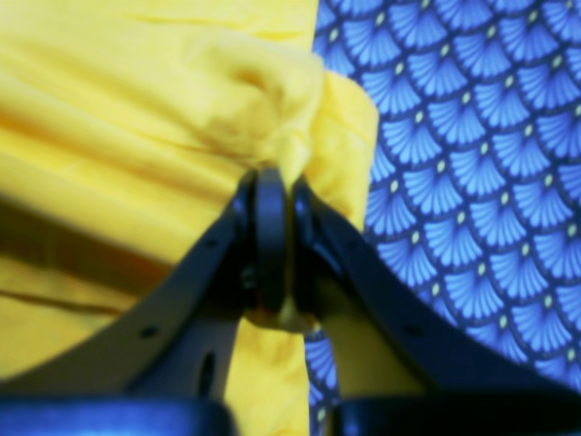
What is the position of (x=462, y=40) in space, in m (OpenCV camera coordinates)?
(0.092, -0.095, 0.179)

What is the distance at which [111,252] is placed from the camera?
142 mm

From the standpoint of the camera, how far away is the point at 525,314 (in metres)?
0.175

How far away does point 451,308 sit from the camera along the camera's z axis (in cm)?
17.0

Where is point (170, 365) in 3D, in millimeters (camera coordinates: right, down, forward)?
(-20, 24, 54)

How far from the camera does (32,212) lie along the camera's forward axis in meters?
0.134

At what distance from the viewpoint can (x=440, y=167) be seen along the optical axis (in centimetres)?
17.4

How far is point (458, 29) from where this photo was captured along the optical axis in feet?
0.586

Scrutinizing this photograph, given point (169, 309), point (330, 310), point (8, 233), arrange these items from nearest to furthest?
1. point (169, 309)
2. point (330, 310)
3. point (8, 233)

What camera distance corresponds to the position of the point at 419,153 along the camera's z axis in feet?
0.568

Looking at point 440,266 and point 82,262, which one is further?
point 440,266

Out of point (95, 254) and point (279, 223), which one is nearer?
point (279, 223)

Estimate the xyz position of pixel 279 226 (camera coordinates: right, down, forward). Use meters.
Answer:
(-0.003, 0.002, 0.090)

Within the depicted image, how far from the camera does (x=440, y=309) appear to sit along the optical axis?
6.68 inches

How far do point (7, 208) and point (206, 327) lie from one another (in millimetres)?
121

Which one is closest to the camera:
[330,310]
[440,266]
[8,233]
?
[330,310]

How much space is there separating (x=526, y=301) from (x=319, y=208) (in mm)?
146

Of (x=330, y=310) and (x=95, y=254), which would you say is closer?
(x=330, y=310)

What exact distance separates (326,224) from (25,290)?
13.7 cm

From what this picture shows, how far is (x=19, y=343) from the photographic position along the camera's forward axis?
0.139 meters

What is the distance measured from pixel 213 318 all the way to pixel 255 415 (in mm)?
96

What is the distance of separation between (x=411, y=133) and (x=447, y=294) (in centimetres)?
8.5

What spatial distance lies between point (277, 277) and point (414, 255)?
102mm
